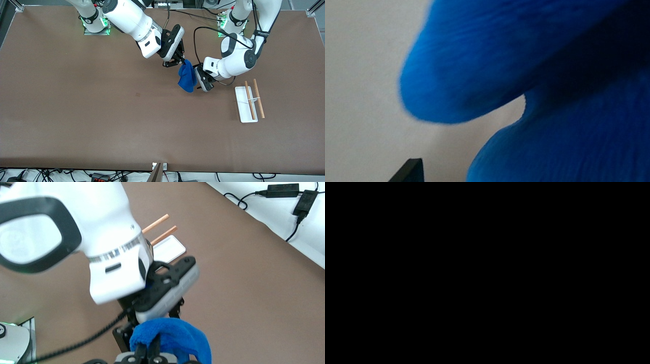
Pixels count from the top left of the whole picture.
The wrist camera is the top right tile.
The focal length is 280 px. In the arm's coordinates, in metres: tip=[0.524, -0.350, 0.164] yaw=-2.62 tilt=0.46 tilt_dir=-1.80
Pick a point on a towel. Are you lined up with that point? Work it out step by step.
Towel: pixel (604, 60)
Going straight down, the gripper lands at: (508, 163)
Gap right in the image ≈ 0.016 m
Gap up in the image ≈ 0.044 m
Image right, in the arm's axes = (cos(yaw), sin(yaw)) = (cos(-2.62), sin(-2.62)) = (-0.867, -0.498)
Image up, in the arm's axes = (-sin(yaw), cos(yaw)) = (0.498, -0.867)
Move = gap right * image right + gap up * image up = 0.016 * (-0.867, -0.498) + 0.044 * (0.498, -0.867) = (0.008, -0.046) m
Target = tip + move = (0.524, -0.350) + (0.008, -0.046) = (0.532, -0.396) m
Distance to move = sqrt(0.008^2 + (-0.046)^2) = 0.047 m
Lined up (within 0.02 m)? 0.047 >= 0.02, so no
